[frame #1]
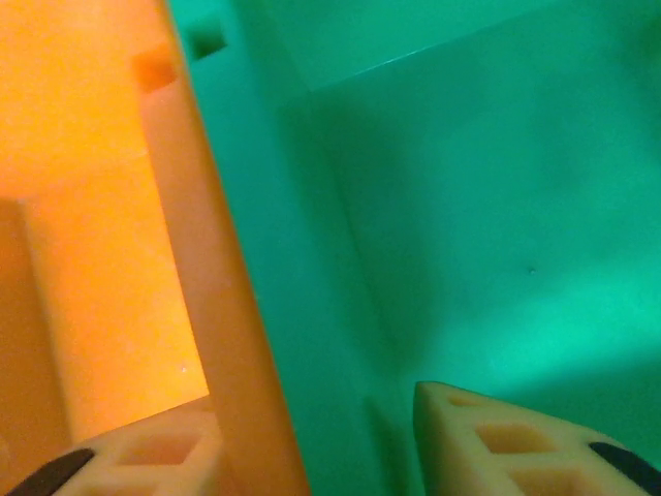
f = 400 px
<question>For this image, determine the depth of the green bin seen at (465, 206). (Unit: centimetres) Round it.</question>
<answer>13 centimetres.</answer>
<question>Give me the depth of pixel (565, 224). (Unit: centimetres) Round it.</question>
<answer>12 centimetres.</answer>
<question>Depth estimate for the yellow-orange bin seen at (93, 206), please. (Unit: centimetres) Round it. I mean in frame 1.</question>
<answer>15 centimetres.</answer>
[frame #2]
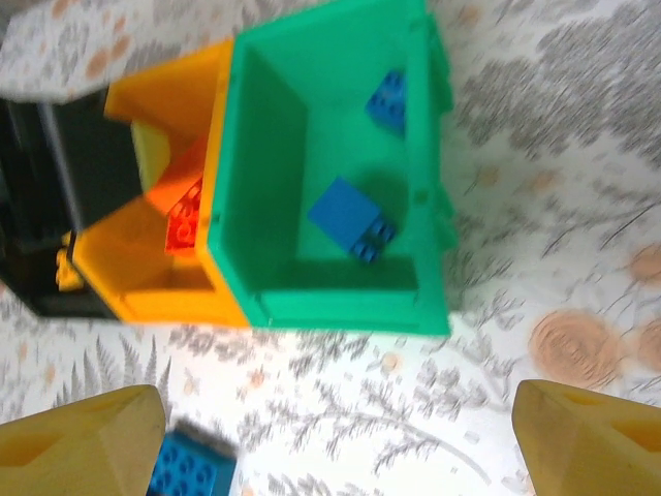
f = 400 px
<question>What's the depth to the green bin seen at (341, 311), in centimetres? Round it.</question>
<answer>22 centimetres.</answer>
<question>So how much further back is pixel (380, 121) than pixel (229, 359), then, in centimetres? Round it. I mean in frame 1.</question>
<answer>8 centimetres.</answer>
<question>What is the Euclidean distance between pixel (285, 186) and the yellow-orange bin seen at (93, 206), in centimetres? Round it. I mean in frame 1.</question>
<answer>13 centimetres.</answer>
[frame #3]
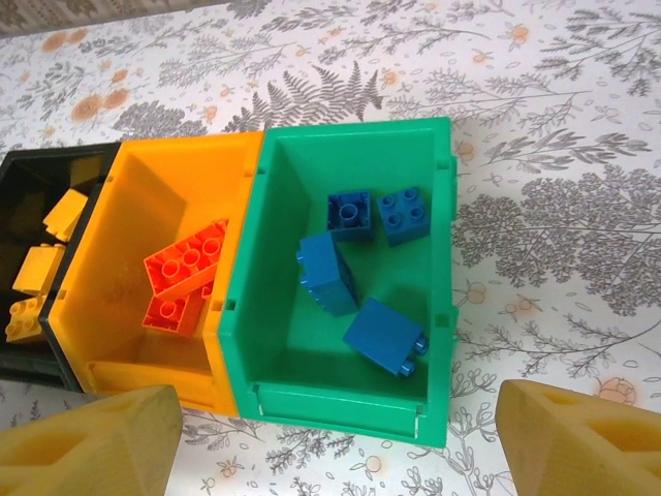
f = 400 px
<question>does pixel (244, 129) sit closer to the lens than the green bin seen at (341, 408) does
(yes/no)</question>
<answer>No.</answer>
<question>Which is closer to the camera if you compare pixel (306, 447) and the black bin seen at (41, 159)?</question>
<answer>Pixel (306, 447).</answer>
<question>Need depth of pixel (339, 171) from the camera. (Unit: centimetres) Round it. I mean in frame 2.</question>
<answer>28 centimetres.</answer>
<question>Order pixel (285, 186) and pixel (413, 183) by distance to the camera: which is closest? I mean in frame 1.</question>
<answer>Pixel (285, 186).</answer>
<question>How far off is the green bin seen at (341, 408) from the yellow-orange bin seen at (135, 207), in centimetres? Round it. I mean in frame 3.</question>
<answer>21 centimetres.</answer>
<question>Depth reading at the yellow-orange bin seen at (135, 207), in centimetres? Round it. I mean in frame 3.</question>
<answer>31 centimetres.</answer>
